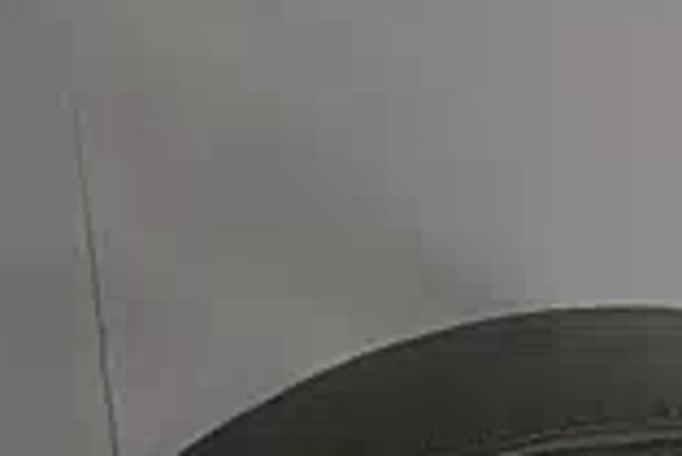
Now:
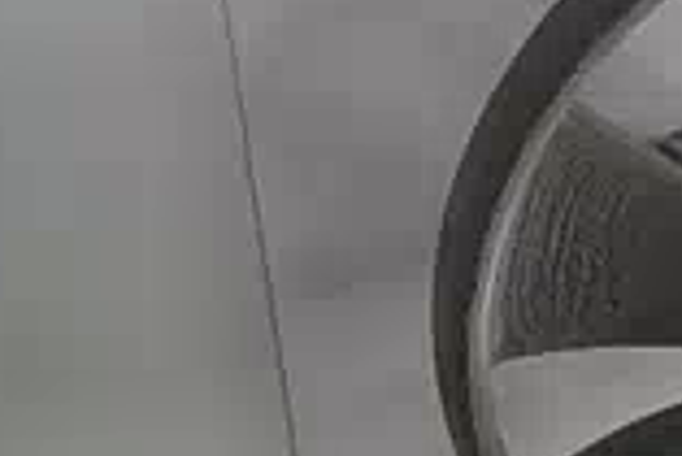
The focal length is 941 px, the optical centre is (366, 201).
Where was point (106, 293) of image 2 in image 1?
out of view
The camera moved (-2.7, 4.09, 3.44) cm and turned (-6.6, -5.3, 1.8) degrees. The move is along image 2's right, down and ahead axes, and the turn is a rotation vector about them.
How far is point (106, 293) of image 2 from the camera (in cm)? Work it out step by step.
Same point in image 1: out of view, so can't triangulate
Estimated depth ≈ 41.4 cm
